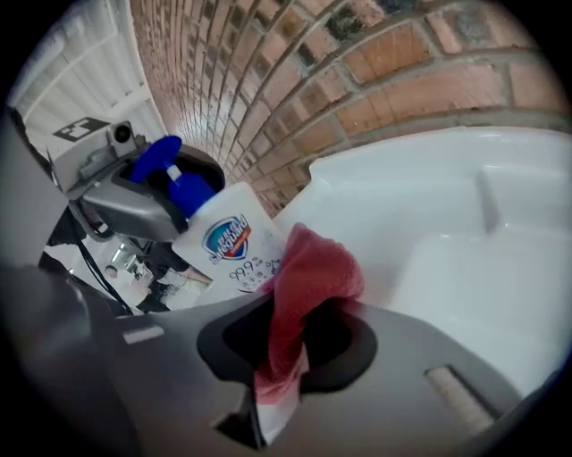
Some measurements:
(1) I want to know how far the bunched red cloth located at (311, 280) is from the camera. Roughly is fine. Answer in a sentence.
Solution: The depth is 77 mm.
(2) Work out how far point (202, 162) is from the camera's viewpoint. Roughly is fine. Tell me briefly.
Solution: Estimated at 102 mm.
(3) distance point (384, 215) and the bunched red cloth located at (311, 280)
Roughly is fine. Answer in a sentence.
Solution: I'd say 134 mm.
(4) Hey, which is nearer the camera, point (258, 161) or point (252, 133)? Answer in a sentence.
Solution: Point (252, 133) is closer to the camera.
(5) what is distance of point (291, 192) to the camera
Roughly is fine. Tell me briefly.
Solution: About 476 mm from the camera.
(6) Depth estimate for point (395, 225), please. Roughly is fine. Tell me briefly.
Solution: Roughly 131 mm from the viewpoint.
(7) farther from camera: point (384, 215) or point (358, 125)? Tell me briefly.
Solution: Farther: point (358, 125)
